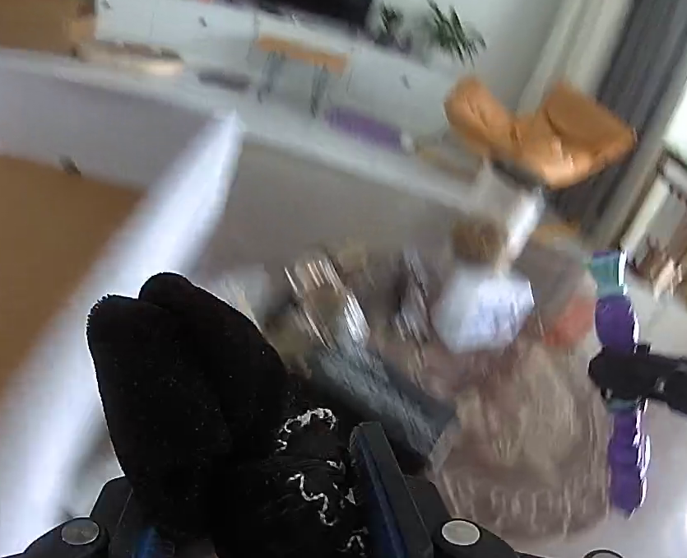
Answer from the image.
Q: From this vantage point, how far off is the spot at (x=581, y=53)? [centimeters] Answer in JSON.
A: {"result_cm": 248.5}
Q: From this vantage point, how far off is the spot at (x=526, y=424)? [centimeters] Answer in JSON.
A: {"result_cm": 38.8}
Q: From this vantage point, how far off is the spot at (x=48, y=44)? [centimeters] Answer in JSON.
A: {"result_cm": 223.8}
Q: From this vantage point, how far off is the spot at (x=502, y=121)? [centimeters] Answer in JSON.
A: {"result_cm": 228.9}
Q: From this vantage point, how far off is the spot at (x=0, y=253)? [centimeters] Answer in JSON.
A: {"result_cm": 32.6}
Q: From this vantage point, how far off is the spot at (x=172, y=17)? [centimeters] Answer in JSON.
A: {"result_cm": 255.4}
